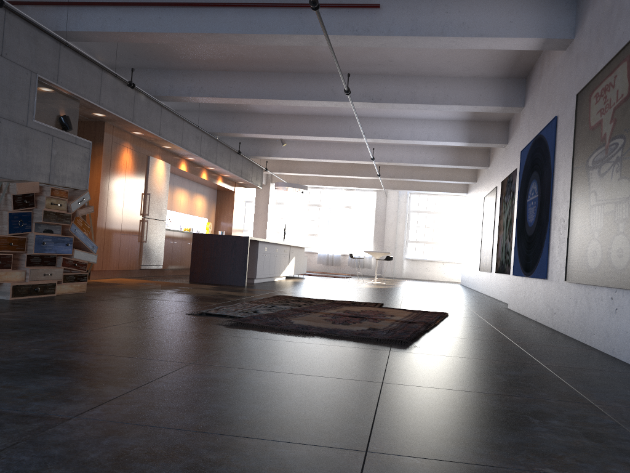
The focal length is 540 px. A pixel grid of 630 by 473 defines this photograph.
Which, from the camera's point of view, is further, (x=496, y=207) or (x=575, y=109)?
(x=496, y=207)

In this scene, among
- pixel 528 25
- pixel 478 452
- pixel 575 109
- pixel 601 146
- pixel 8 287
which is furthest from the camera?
pixel 528 25

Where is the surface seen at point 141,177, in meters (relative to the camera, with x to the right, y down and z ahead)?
(-3.86, -1.39, 10.72)

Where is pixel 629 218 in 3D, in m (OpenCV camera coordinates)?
(2.36, -0.24, 4.42)

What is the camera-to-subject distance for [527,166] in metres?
8.66

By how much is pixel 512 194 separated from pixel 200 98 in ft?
21.2

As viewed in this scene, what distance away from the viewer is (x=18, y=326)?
13.1 ft

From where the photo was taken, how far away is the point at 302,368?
3.21m

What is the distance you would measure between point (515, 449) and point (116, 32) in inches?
290

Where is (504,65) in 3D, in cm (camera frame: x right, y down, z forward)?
(269, -296, 884)

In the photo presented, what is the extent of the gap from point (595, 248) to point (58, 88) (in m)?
7.04

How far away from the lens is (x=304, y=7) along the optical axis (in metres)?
6.94

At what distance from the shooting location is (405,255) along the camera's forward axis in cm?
2400

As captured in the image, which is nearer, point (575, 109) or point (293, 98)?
point (575, 109)

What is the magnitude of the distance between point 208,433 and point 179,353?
1526 millimetres

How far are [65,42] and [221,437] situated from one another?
7099 mm

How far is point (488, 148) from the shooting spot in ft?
49.1

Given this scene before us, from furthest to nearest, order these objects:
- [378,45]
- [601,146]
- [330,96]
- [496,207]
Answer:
[496,207], [330,96], [378,45], [601,146]

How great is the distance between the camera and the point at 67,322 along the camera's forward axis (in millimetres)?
4351

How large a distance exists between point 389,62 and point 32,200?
5795 mm

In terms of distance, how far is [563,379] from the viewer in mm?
3458

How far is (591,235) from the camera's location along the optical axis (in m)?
5.33

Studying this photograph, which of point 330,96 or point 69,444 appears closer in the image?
point 69,444
